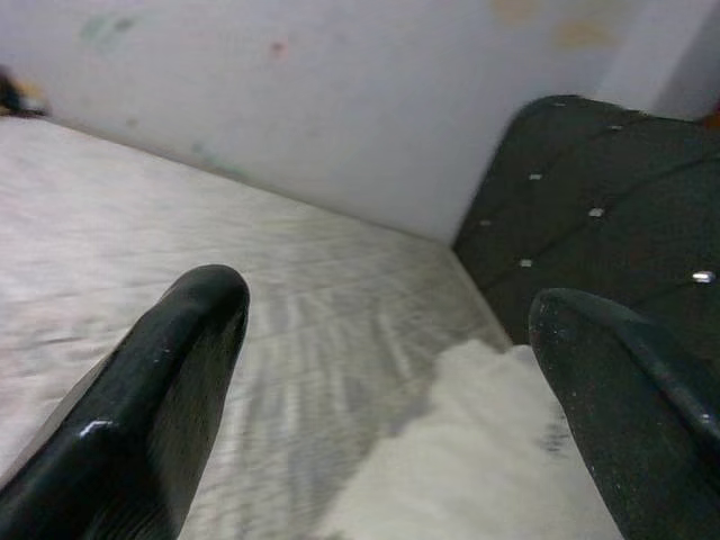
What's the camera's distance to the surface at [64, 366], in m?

Somewhere near 0.57 m.

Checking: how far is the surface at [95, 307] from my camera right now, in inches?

Roughly 27 in from the viewpoint.

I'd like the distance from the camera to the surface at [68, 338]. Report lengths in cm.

It's roughly 61 cm from the lens.

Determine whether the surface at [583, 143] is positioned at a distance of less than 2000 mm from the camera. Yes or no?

yes

